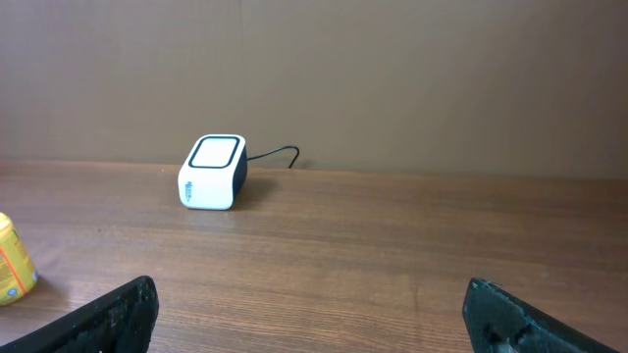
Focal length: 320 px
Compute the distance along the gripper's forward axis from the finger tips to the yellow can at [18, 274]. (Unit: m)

0.19 meters

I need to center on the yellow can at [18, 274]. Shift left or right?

Left

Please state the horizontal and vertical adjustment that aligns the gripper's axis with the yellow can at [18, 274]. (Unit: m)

Left by 0.32 meters and down by 0.17 meters

